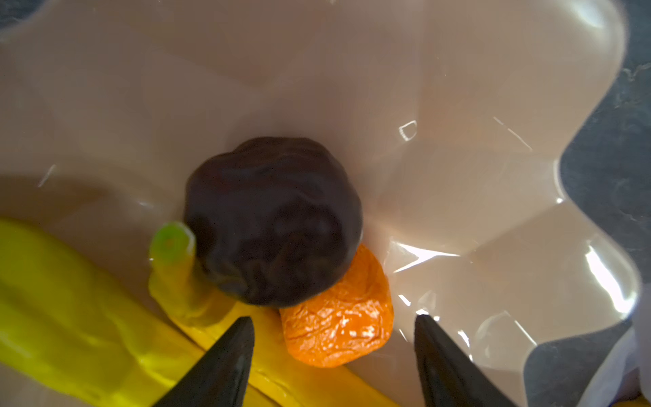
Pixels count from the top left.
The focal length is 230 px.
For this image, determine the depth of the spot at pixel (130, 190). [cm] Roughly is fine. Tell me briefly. 8 cm or so.
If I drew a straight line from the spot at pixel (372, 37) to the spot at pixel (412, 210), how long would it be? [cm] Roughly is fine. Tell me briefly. About 8 cm, straight-line.
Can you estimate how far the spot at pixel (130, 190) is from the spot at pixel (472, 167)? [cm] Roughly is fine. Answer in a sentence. I'd say 13 cm.
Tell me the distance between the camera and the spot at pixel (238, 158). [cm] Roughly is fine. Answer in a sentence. It's roughly 7 cm from the lens.
